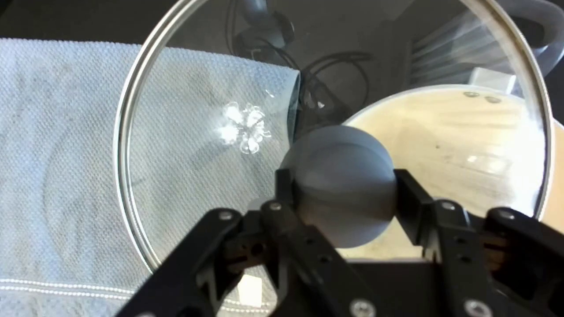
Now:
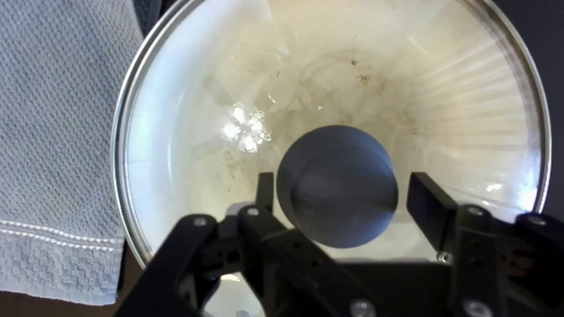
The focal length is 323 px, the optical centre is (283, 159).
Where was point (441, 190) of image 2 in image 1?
on the gripper
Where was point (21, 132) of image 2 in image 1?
hidden
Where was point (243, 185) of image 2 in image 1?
[374, 251]
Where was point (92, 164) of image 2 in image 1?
hidden
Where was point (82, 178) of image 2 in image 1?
hidden
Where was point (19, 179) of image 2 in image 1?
hidden
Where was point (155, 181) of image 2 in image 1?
hidden
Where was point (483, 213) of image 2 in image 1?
on the gripper
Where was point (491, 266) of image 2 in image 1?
on the gripper
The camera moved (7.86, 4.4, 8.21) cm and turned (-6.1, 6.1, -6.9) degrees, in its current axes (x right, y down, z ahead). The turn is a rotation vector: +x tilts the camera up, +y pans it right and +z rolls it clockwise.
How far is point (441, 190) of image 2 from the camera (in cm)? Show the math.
In image 1: it moves with the camera, so can't triangulate
Estimated depth ~ 14.2 cm
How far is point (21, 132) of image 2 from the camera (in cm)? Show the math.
In image 1: hidden, so can't triangulate
Estimated depth ~ 26.4 cm
